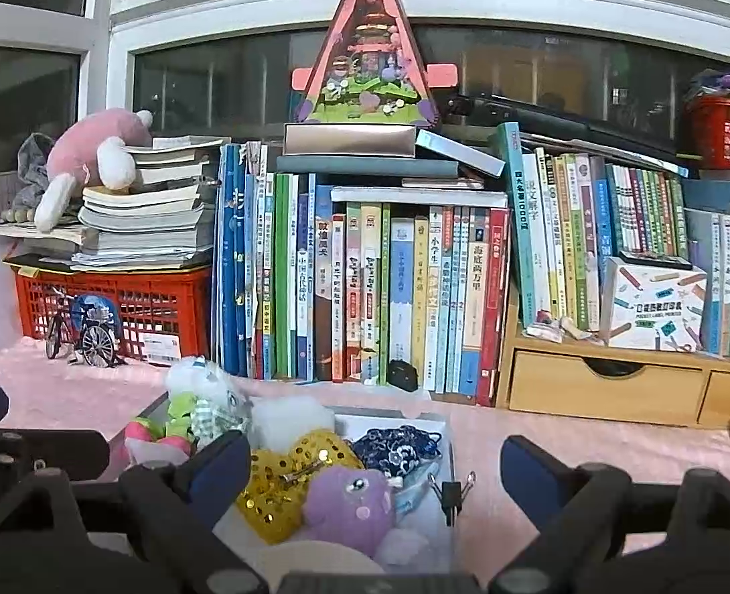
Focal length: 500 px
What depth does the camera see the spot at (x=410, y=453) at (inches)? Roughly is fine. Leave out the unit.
16
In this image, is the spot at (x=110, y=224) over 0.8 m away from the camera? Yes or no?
No
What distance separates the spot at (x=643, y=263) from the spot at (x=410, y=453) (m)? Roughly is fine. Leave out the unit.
0.33
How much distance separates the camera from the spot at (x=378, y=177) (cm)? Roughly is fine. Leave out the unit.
57
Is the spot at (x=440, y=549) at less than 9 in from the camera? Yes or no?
No
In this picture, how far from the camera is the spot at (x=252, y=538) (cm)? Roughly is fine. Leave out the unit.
33
